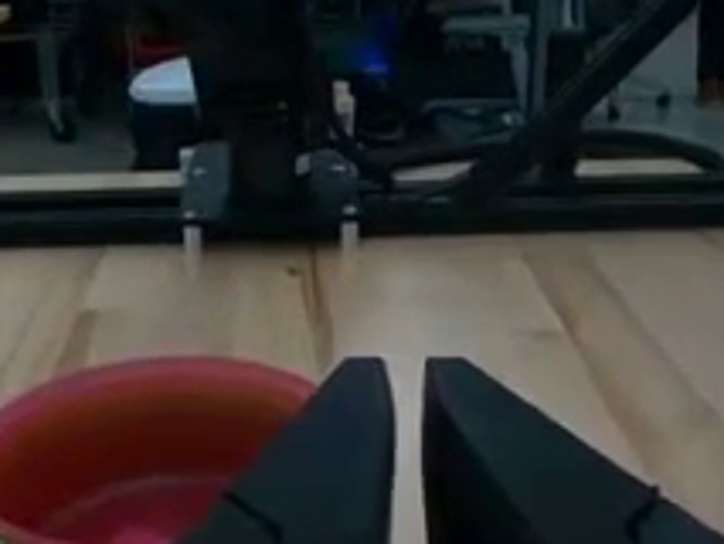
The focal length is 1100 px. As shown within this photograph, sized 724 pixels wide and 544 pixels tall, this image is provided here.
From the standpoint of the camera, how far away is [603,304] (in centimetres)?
66.0

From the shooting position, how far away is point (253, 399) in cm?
38.7

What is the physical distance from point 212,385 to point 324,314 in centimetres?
26.1

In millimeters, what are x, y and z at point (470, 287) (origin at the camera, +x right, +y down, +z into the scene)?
(67, 9, 689)

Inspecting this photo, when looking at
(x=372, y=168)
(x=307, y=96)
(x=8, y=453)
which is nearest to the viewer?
(x=8, y=453)

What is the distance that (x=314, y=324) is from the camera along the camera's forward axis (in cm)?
63.2

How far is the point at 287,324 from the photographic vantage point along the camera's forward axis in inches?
24.90

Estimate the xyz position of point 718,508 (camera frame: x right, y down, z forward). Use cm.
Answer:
(14.6, 9.7, 45.9)

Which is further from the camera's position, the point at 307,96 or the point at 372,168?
the point at 372,168

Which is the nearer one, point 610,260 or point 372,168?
point 610,260

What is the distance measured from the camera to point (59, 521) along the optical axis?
364 millimetres

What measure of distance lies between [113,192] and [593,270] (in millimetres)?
370

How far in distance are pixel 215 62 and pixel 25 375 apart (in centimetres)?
24.9

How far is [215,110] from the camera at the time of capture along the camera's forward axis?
2.424 feet

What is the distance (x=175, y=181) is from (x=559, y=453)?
80.1 centimetres

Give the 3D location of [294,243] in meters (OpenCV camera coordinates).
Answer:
(-0.048, -0.020, 0.766)

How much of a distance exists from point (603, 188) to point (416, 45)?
2.363 meters

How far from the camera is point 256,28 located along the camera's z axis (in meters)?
0.596

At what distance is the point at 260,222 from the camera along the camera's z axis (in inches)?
30.09

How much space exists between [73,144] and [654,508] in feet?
13.405

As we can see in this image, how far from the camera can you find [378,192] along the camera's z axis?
799 millimetres

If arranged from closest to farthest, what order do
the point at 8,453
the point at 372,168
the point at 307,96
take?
the point at 8,453 < the point at 307,96 < the point at 372,168
